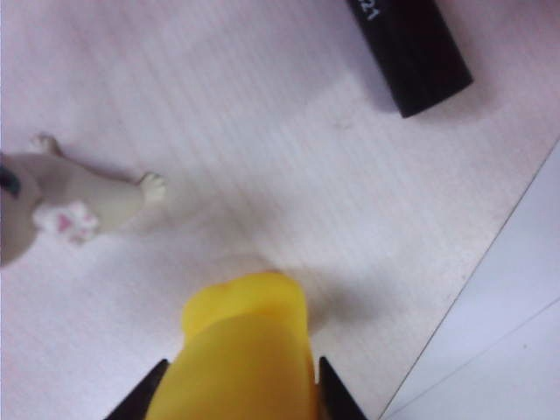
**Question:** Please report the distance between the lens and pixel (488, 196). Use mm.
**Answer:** 113

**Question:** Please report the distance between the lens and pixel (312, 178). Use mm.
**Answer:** 110

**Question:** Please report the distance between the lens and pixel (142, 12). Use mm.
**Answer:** 102

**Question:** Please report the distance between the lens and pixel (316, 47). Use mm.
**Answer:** 105

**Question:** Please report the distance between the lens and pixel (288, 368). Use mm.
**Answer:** 77

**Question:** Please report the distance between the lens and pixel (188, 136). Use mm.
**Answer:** 107

